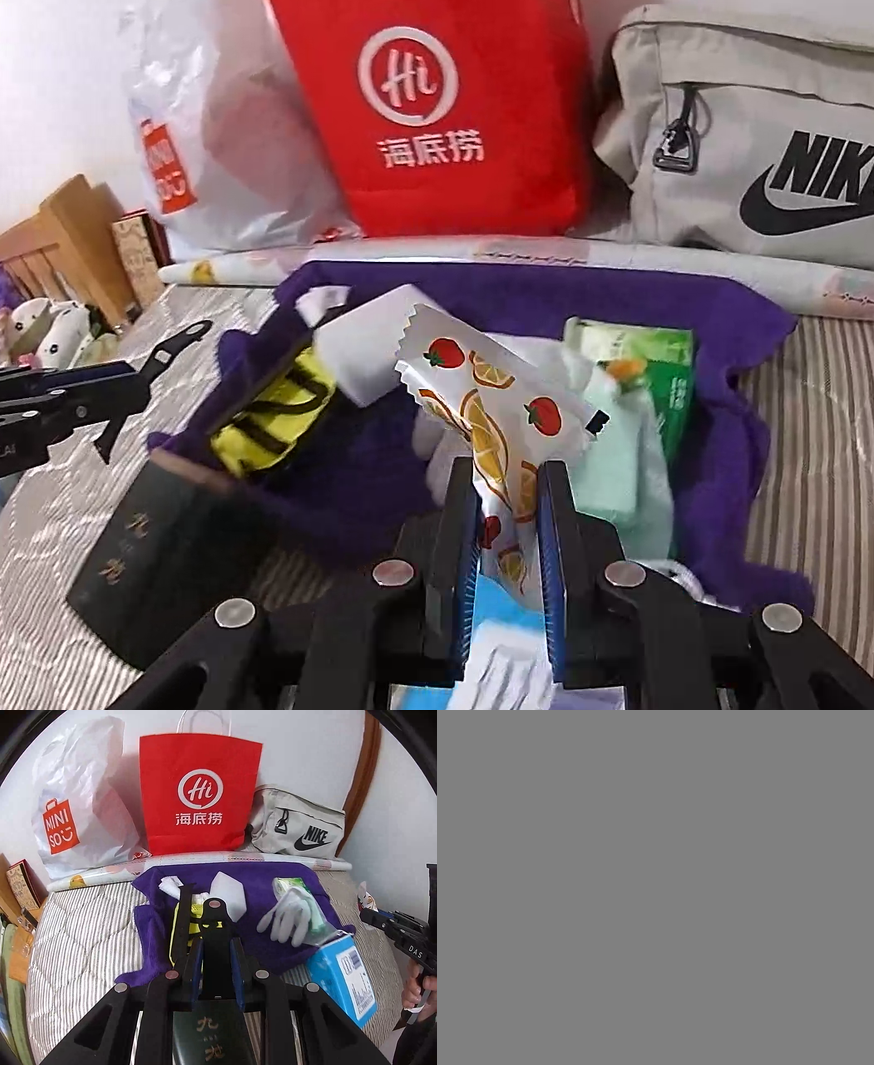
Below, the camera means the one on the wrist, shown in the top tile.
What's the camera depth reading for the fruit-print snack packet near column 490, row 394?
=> Approx. 132 millimetres.
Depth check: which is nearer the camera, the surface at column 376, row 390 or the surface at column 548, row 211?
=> The surface at column 376, row 390.
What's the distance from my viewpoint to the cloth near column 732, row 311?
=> Approx. 262 millimetres.
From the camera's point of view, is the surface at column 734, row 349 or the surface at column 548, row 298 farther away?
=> The surface at column 548, row 298.
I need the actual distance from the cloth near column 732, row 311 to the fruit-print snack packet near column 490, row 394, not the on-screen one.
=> Approx. 207 millimetres.
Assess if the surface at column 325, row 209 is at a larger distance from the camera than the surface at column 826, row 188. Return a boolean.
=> True
